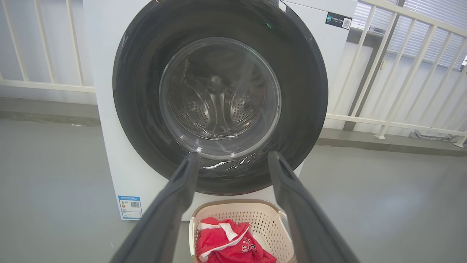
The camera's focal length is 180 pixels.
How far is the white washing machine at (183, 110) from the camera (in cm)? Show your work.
Actual size ≈ 57.0 cm
Edges: (99, 110), (325, 110)
Apparent size = 325 − 99 = 226 px
Depth = focal length × actual size / apparent size = 180 × 57.0 / 226 = 45.4 cm
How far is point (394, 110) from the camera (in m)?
1.570
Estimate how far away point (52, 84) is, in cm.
122.3
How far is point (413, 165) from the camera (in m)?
1.444
